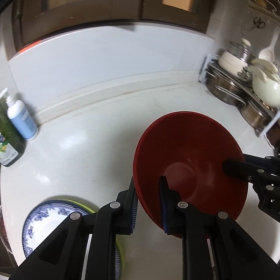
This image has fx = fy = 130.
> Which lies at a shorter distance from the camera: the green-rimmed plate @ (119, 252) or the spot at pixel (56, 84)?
The green-rimmed plate @ (119, 252), I think.
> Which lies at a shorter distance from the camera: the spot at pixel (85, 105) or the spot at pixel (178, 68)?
The spot at pixel (85, 105), I think.
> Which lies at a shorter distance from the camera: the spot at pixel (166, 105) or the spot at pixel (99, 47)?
The spot at pixel (99, 47), I think.
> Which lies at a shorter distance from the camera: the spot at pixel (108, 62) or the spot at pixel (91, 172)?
The spot at pixel (91, 172), I think.
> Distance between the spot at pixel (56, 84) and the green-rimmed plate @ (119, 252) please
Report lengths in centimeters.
Looks like 43.7 centimetres.
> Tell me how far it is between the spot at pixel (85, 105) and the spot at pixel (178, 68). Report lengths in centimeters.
Best guess: 39.7 centimetres.
